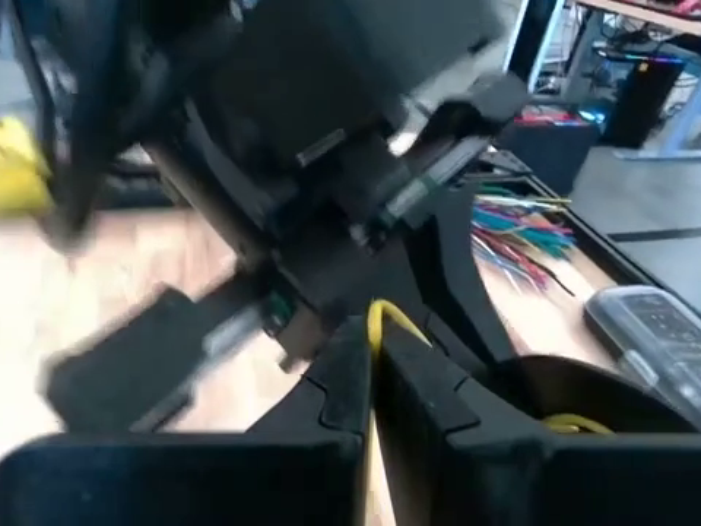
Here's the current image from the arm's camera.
For the log: distance between the spool seen at column 576, row 403 and the point at column 297, row 139? Report lengths in meters. Tell me briefly.
Answer: Close to 0.10 meters.
For the log: distance between the point at column 560, row 219 and the point at column 640, row 123? Report lengths in meters. Tell me briefly.
Answer: Close to 2.94 meters.
For the log: distance between the point at column 538, row 114 and the point at column 685, row 235? Report lengths in meters. Tell me briefly.
Answer: Close to 0.88 meters.
For the log: distance between the point at column 633, row 35 and the point at column 158, row 140? Report lengths in meters. Tell me briefly.
Answer: Close to 3.72 meters.
which is nearer, the point at column 297, row 139 or the point at column 685, row 235
Tell me briefly.
Answer: The point at column 297, row 139.
The point at column 158, row 140 — depth? Report lengths in meters. Tell me briefly.
Answer: 0.13 meters from the camera.
Let me know the depth of the spool seen at column 576, row 403. Report lengths in meters. Tell me briefly.
Answer: Approximately 0.12 meters.
hey which is further back, the point at column 560, row 219 or the point at column 633, row 35
Answer in a sentence.
Answer: That's the point at column 633, row 35.
